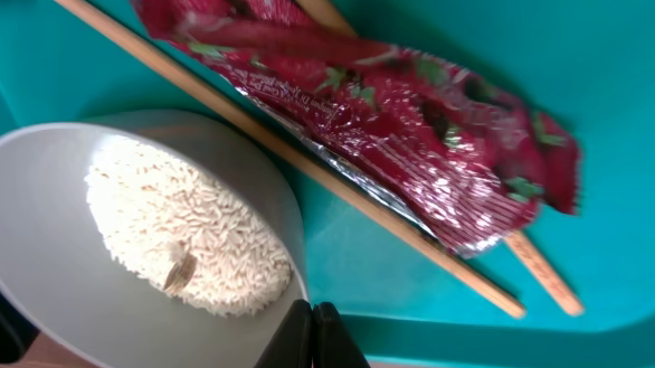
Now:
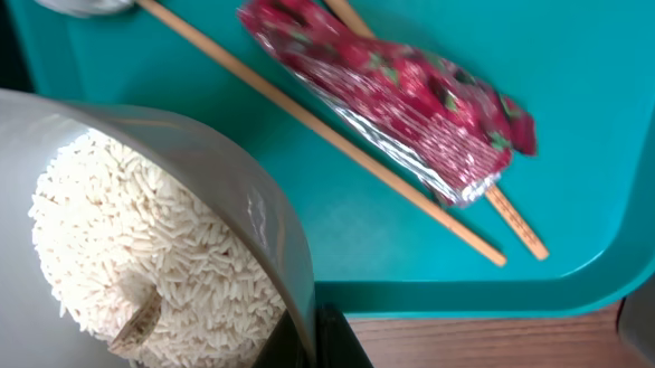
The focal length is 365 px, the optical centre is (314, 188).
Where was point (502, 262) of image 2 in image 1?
[519, 314]
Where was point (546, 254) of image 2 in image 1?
[579, 310]
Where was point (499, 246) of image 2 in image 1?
[517, 295]
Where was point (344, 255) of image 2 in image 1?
[323, 289]
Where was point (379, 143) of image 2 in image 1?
[354, 178]
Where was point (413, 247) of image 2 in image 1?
[406, 288]
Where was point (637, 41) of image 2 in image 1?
out of view
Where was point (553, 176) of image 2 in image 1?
[603, 219]
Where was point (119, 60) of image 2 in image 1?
[32, 57]
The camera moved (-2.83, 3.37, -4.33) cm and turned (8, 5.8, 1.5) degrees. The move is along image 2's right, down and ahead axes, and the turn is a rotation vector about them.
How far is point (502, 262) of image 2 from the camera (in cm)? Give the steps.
In image 1: (519, 314)
Lens distortion: small
Without the rotation = (519, 314) rotated by (-8, -5.8, -1.5) degrees = (487, 361)
Disparity in y = 361 − 262 = 99 px
Pixels from centre = 361 − 188 = 173 px
Depth = (focal length × move down − pixels from centre × move ahead) ÷ disparity = (365 × 3.37 − 173 × (-4.33)) ÷ 99 = (1230.05 − (-749.09)) ÷ 99 = 1979.14 ÷ 99 = 20.0 cm
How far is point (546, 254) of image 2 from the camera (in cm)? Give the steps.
In image 1: (579, 310)
Lens distortion: small
Without the rotation = (579, 310) rotated by (-8, -5.8, -1.5) degrees = (542, 353)
Disparity in y = 353 − 254 = 99 px
Pixels from centre = 353 − 188 = 165 px
Depth = (focal length × move down − pixels from centre × move ahead) ÷ disparity = (365 × 3.37 − 165 × (-4.33)) ÷ 99 = (1230.05 − (-714.45)) ÷ 99 = 1944.5 ÷ 99 = 19.6 cm
